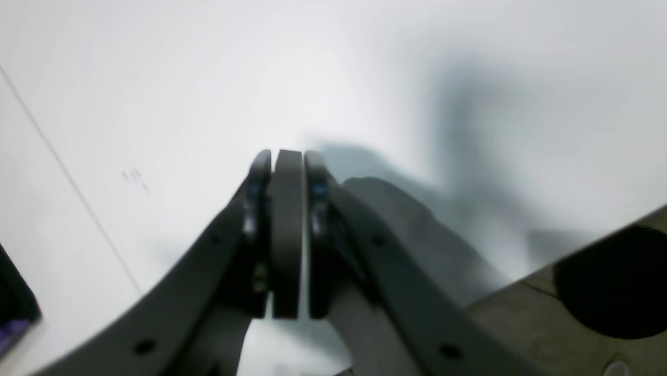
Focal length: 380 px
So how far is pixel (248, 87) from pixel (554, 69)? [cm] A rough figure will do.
11cm
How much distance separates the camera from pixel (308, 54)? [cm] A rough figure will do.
15cm
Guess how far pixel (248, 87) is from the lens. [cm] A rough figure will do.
16cm
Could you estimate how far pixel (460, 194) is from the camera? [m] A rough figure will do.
0.14m
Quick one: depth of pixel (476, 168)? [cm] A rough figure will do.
14cm
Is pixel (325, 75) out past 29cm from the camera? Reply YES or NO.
NO
